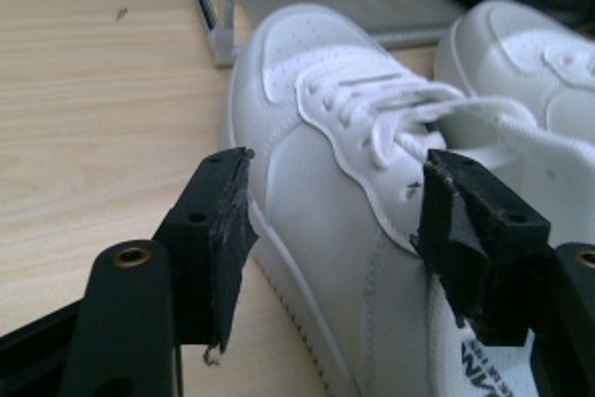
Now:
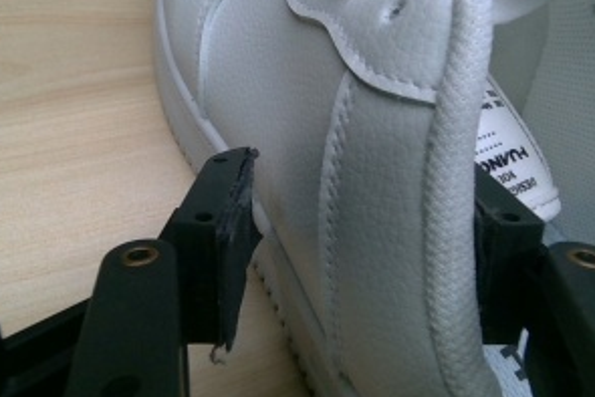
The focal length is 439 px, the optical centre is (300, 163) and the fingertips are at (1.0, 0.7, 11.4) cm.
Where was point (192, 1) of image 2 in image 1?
[260, 135]
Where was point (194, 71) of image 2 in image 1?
[262, 190]
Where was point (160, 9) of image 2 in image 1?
[230, 132]
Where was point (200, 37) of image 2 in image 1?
[268, 166]
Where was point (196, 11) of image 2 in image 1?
[264, 144]
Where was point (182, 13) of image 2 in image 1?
[252, 143]
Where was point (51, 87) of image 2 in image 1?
[143, 188]
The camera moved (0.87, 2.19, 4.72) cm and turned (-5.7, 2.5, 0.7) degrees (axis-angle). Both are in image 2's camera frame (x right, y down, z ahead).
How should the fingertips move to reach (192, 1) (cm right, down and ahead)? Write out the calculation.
Same point in image 1: (260, 135)
Lens distortion: small
Corrected for the turn = (260, 135) rotated by (5.7, -2.5, -0.7) degrees = (239, 91)
Shift in y = 91 − 1 = 90 px
Pixels from centre = 91 − 163 = -72 px
Depth = (focal length × move down − pixels from centre × move ahead) ÷ shift = (439 × 2.19 − (-72) × 4.72) ÷ 90 = (961.41 − (-339.84)) ÷ 90 = 1301.25 ÷ 90 = 14.5 cm
Right of the camera = (x − centre x) × depth ÷ focal length = (192 − 300) × 14.5 ÷ 439 = -3.6 cm
Down from the camera = (y − centre y) × depth ÷ focal length = (1 − 163) × 14.5 ÷ 439 = -5.4 cm
From the fingertips = (right, down, depth) − fingertips = (-3.6, -5.4, 14.5) − (1.0, 0.7, 11.4) = (-4.6, -6.1, 3.1) cm
Between the fingers? no
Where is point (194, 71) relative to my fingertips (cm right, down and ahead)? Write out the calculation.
Same point in image 1: (262, 190)
Lens distortion: small
Corrected for the turn = (262, 190) rotated by (5.7, -2.5, -0.7) degrees = (243, 147)
Shift in y = 147 − 71 = 76 px
Pixels from centre = 147 − 163 = -16 px
Depth = (focal length × move down − pixels from centre × move ahead) ÷ shift = (439 × 2.19 − (-16) × 4.72) ÷ 76 = (961.41 − (-75.52)) ÷ 76 = 1036.93 ÷ 76 = 13.6 cm
Right of the camera = (x − centre x) × depth ÷ focal length = (194 − 300) × 13.6 ÷ 439 = -3.3 cm
Down from the camera = (y − centre y) × depth ÷ focal length = (71 − 163) × 13.6 ÷ 439 = -2.9 cm
From the fingertips = (right, down, depth) − fingertips = (-3.3, -2.9, 13.6) − (1.0, 0.7, 11.4) = (-4.3, -3.6, 2.2) cm
Between the fingers? no
